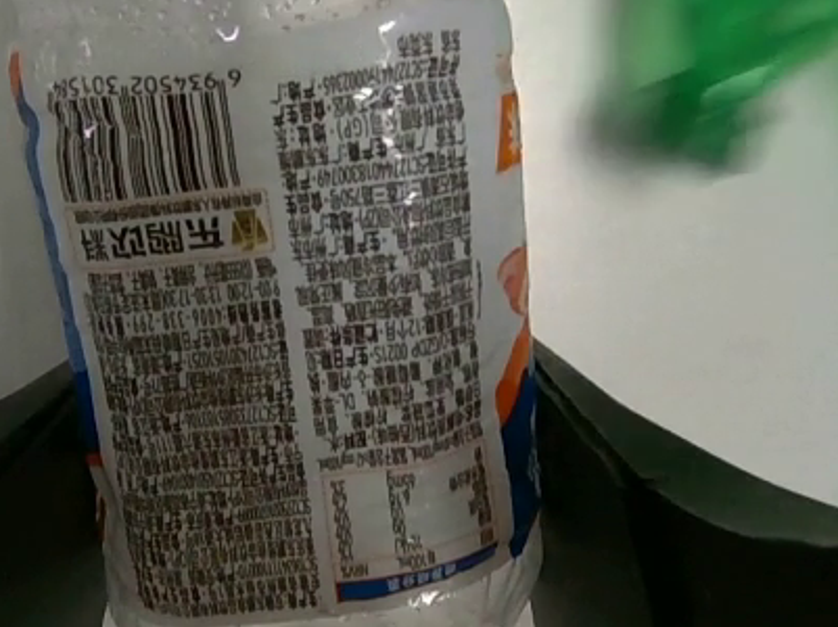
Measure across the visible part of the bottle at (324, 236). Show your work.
Real size ~ 5.5 cm
Endpoints: (52, 256), (523, 223)
Apparent size = sqrt((523 - 52)**2 + (256 - 223)**2) = 472 px
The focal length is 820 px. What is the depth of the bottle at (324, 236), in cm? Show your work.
Depth = focal length * real size / apparent size = 820 * 5.5 / 472 = 9.6 cm
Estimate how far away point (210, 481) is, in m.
0.095
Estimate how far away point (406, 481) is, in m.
0.096
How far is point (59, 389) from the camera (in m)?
0.112
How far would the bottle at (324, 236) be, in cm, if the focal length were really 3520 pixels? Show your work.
Depth = focal length * real size / apparent size = 3520 * 5.5 / 472 = 41.0 cm
